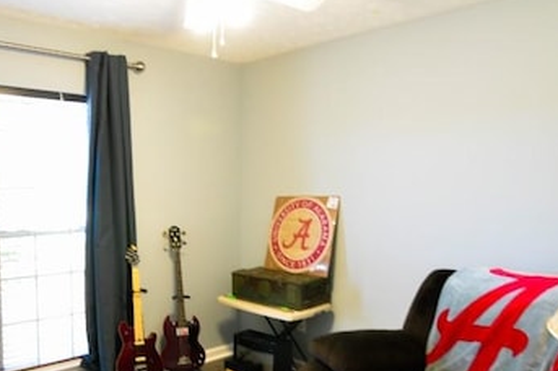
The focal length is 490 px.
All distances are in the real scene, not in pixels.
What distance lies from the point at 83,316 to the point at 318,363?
61.9 inches

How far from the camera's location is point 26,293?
2753 millimetres

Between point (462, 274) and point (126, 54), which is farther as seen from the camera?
point (126, 54)

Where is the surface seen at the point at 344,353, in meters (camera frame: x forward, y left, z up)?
(2.36, -0.30, -0.80)

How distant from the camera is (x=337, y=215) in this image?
3.42m

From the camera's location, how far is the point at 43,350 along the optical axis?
2805 millimetres

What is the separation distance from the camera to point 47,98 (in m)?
2.86

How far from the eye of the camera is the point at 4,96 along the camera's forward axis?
267 centimetres

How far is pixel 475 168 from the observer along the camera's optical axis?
2884 mm

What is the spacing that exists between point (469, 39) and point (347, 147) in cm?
89

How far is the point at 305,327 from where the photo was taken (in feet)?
11.7

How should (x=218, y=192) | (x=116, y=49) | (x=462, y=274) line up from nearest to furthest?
(x=462, y=274), (x=116, y=49), (x=218, y=192)

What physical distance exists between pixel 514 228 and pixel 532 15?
3.38 feet

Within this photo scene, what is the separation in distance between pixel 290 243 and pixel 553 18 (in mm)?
1917

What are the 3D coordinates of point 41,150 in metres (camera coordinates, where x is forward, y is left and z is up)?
(2.83, 1.45, 0.22)

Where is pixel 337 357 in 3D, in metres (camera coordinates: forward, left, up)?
(2.35, -0.27, -0.82)

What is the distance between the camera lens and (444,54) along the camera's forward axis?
3000 mm

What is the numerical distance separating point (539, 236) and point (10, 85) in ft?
9.57

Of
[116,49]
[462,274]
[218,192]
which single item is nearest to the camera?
[462,274]

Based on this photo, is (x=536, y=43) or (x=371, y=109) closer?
(x=536, y=43)

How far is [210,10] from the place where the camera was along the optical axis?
7.05ft

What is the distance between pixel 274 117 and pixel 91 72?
1390mm
